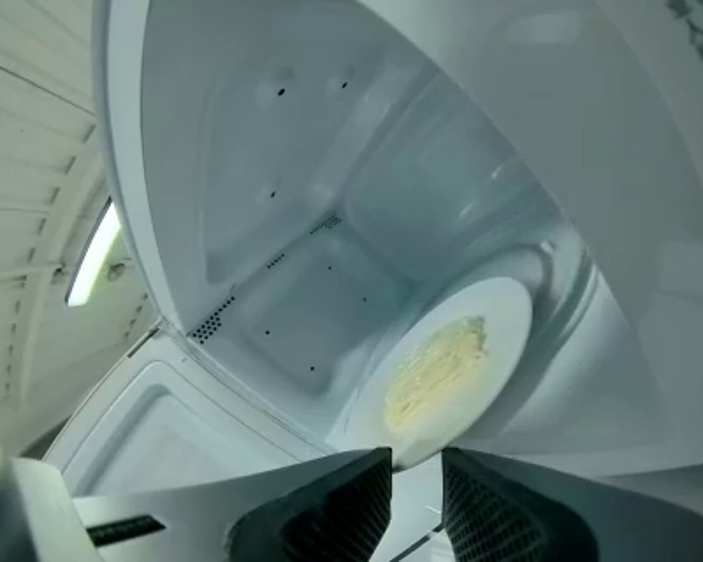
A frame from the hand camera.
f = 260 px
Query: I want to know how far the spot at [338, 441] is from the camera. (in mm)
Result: 232 mm from the camera.
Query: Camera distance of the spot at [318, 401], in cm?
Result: About 26.6 cm.
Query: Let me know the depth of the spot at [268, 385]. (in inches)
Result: It's about 10.0 in away.
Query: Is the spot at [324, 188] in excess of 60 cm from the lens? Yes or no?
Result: no
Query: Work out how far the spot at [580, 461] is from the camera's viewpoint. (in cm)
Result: 6.1 cm from the camera.
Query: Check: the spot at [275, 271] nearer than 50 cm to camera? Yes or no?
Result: yes
